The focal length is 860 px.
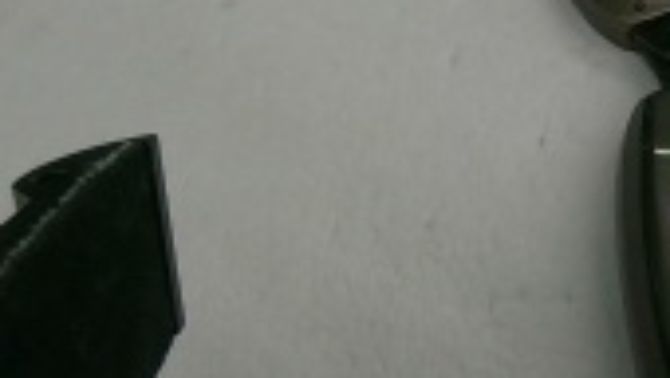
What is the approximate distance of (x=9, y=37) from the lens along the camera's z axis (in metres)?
0.20

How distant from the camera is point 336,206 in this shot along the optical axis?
164mm

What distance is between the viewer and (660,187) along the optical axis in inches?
5.20

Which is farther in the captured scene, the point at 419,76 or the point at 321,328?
the point at 419,76

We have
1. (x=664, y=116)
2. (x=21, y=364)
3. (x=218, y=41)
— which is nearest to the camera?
(x=21, y=364)

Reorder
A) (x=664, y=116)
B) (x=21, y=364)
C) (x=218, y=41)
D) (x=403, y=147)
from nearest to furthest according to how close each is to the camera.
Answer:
1. (x=21, y=364)
2. (x=664, y=116)
3. (x=403, y=147)
4. (x=218, y=41)

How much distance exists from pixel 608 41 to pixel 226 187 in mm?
83

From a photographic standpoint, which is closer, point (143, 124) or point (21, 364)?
point (21, 364)

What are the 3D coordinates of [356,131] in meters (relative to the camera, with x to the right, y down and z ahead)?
(0.005, -0.011, 0.172)

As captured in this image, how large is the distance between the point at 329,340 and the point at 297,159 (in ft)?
0.13

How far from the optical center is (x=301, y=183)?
0.552ft

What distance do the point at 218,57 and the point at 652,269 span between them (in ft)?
0.34

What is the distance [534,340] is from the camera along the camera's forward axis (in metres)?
0.14

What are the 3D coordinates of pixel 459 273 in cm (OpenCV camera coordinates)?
(2.2, 1.5, 15.1)

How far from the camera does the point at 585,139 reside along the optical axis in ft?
0.53

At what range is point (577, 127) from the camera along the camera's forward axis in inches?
6.40

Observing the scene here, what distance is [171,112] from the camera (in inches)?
7.24

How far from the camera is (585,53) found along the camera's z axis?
0.17 meters

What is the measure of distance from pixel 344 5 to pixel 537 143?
57mm

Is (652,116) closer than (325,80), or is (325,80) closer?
(652,116)

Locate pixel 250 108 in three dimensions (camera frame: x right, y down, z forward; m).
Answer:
(-0.017, -0.017, 0.181)
